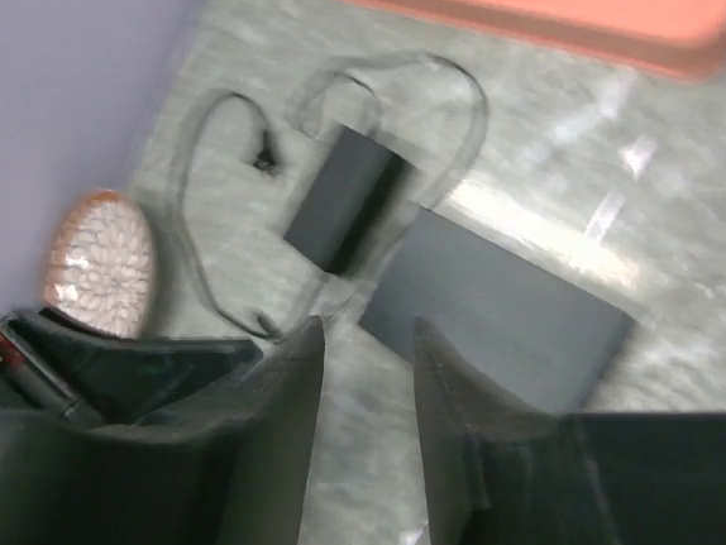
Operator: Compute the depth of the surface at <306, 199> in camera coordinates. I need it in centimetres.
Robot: 38.8
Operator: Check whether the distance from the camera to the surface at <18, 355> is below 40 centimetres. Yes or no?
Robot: Yes
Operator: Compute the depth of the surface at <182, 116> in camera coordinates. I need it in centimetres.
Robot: 54.8
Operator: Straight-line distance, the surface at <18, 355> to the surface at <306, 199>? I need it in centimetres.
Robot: 21.6
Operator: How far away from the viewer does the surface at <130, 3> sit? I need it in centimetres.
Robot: 54.8
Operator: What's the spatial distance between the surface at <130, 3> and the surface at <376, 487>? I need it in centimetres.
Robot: 55.5
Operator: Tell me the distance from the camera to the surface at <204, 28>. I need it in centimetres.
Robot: 54.7
